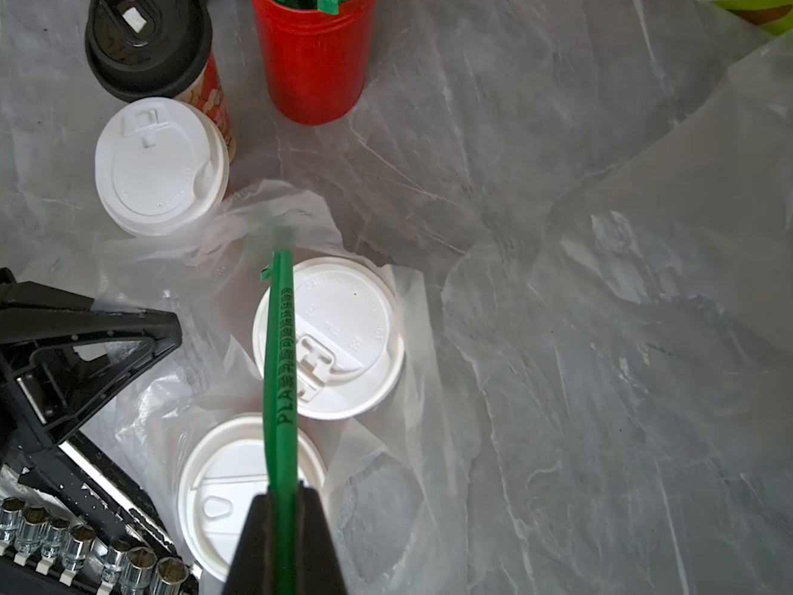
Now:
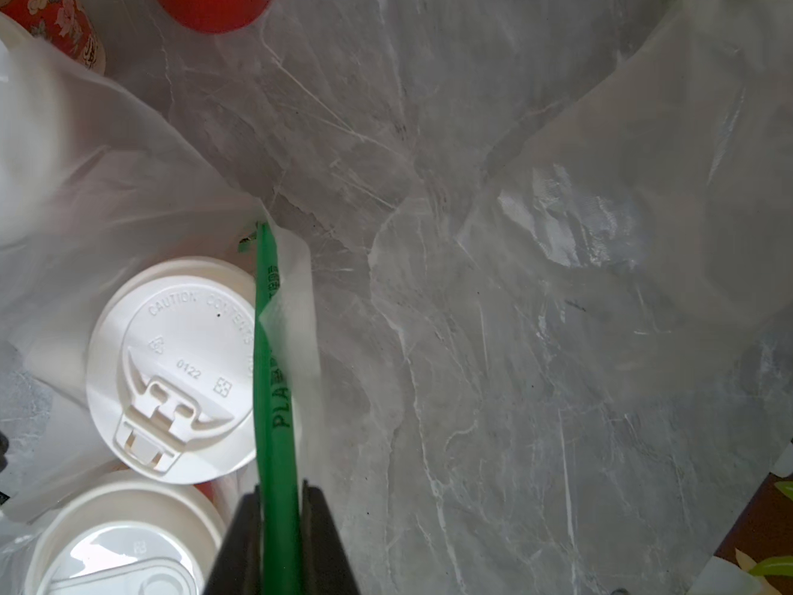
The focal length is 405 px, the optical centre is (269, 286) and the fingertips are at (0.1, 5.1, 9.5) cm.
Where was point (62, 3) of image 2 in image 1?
[220, 107]
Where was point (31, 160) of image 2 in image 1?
[208, 190]
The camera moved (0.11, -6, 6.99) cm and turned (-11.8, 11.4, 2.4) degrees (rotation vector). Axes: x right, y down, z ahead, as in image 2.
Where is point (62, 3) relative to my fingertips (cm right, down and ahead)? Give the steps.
Match in image 1: (220, 107)
Lens distortion: small
With the camera's turn undone = (220, 107) rotated by (11.8, -11.4, -2.4) degrees = (112, -13)
Shift in x = 112 − 62 = 50 px
Pixels from centre = 112 − 269 = -157 px
Depth = (focal length × move right − pixels from centre × move ahead) / shift = (405 × 0.11 − (-157) × 6.99) / 50 = (44.55 − (-1097.43)) / 50 = 1141.98 / 50 = 22.8 cm
Right of the camera ≈ -11.7 cm
Down from the camera ≈ -14.9 cm
Offset = (right, down, depth) − fingertips = (-11.7, -14.9, 22.8) − (0.1, 5.1, 9.5) = (-11.8, -20.0, 13.3) cm
Would closing now pinch that exact spot? no
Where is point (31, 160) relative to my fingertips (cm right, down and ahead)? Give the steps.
Match in image 1: (208, 190)
Lens distortion: small
With the camera's turn undone = (208, 190) rotated by (11.8, -11.4, -2.4) degrees = (107, 92)
Shift in x = 107 − 31 = 76 px
Pixels from centre = 107 − 269 = -162 px
Depth = (focal length × move right − pixels from centre × move ahead) / shift = (405 × 0.11 − (-162) × 6.99) / 76 = (44.55 − (-1132.38)) / 76 = 1176.93 / 76 = 15.5 cm
Right of the camera ≈ -9.2 cm
Down from the camera ≈ -4.5 cm
Offset = (right, down, depth) − fingertips = (-9.2, -4.5, 15.5) − (0.1, 5.1, 9.5) = (-9.3, -9.6, 6.0) cm
Would closing now pinch that exact spot? no
